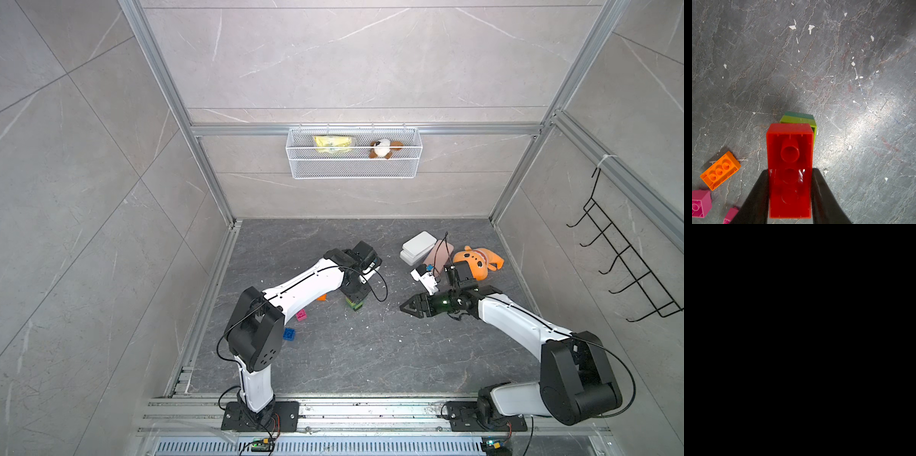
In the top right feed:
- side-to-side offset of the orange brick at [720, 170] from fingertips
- 11.6 cm to the left.
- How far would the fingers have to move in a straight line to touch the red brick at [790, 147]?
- 3.0 cm.
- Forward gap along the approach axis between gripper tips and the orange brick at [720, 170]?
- 7.8 cm.
